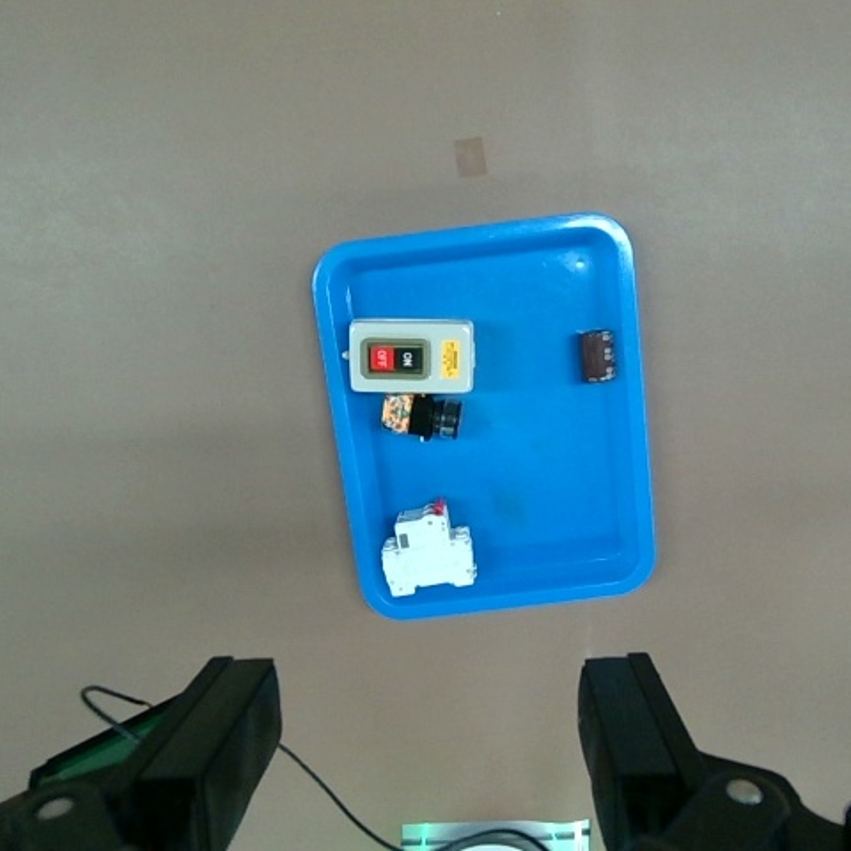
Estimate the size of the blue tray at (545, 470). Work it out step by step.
Actual span ≈ 32.9 cm
Edges: (467, 227), (512, 607)
Span in pixels = √((512 - 467)² + (607 - 227)²) = 383 px
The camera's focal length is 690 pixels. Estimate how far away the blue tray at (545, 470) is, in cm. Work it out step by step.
Distance from the camera = focal length · actual span / span in pixels = 690 · 32.9 / 383 = 59.3 cm
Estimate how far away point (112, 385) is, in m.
0.600
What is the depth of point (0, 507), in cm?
62.2
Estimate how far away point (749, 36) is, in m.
0.547
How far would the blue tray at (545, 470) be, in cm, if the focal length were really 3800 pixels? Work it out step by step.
Distance from the camera = focal length · actual span / span in pixels = 3800 · 32.9 / 383 = 326.4 cm
